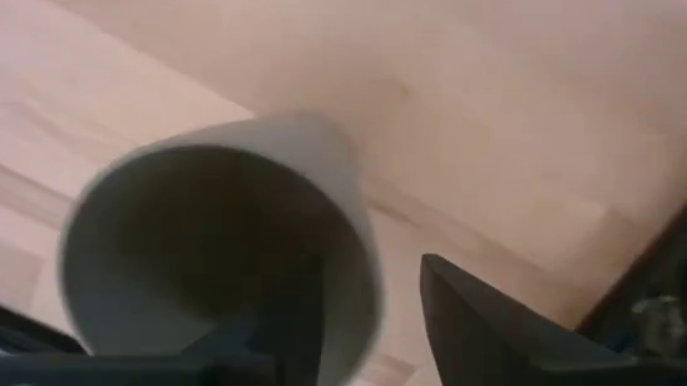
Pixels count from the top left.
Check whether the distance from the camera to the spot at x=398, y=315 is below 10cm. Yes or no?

no

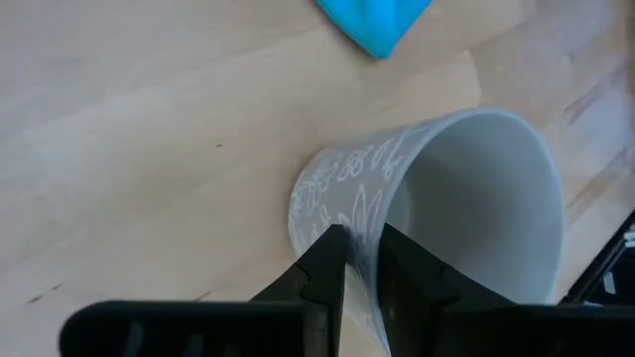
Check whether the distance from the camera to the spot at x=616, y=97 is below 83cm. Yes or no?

yes

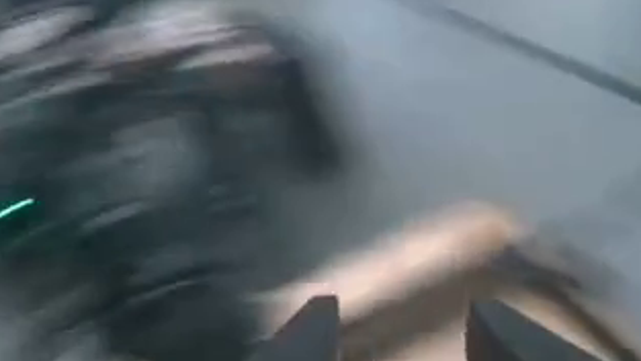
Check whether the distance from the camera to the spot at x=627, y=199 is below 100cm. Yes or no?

no

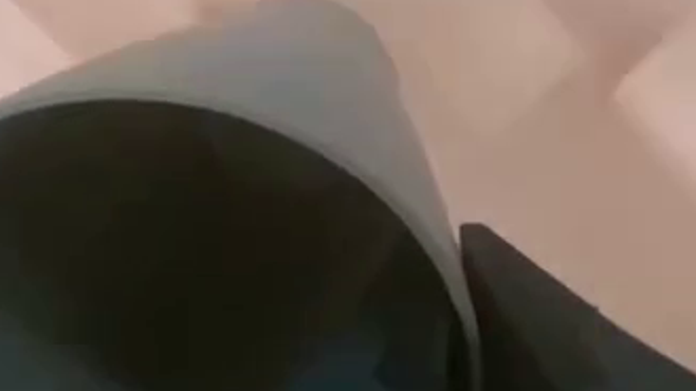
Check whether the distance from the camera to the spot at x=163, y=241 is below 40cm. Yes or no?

yes

